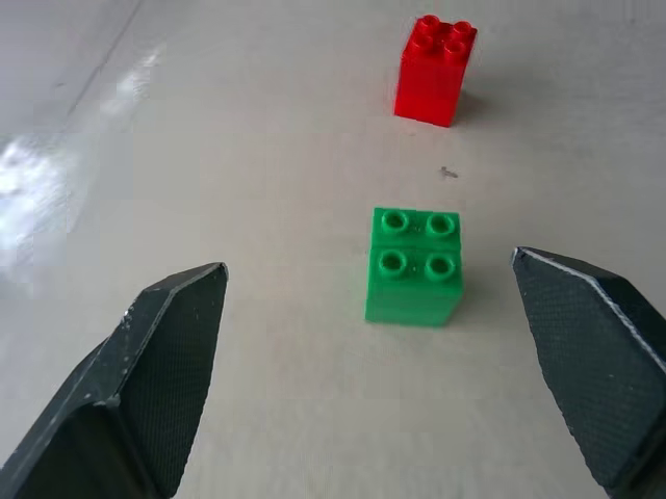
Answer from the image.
Give your best guess for how wide the green cube is.
[1] 3.1 centimetres [2] 1.5 centimetres
=> 1
